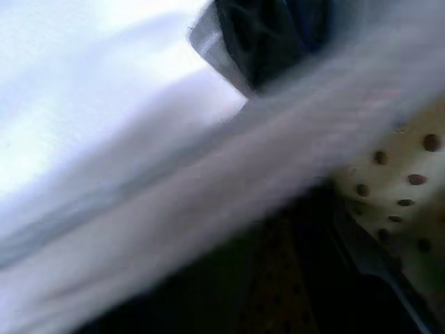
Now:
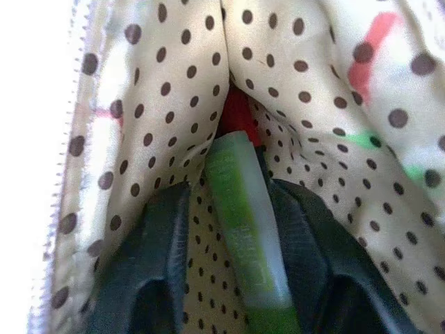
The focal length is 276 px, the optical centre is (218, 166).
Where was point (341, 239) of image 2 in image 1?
on the gripper
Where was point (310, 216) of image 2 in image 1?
on the gripper
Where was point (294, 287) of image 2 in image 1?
on the gripper
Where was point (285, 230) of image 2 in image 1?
on the gripper
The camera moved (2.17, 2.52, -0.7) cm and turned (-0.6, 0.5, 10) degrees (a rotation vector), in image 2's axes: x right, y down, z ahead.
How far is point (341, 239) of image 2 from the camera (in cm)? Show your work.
Same point in image 1: it moves with the camera, so can't triangulate
Depth ~ 6.7 cm
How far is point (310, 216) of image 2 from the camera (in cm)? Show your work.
Same point in image 1: it moves with the camera, so can't triangulate
Depth ~ 7.3 cm
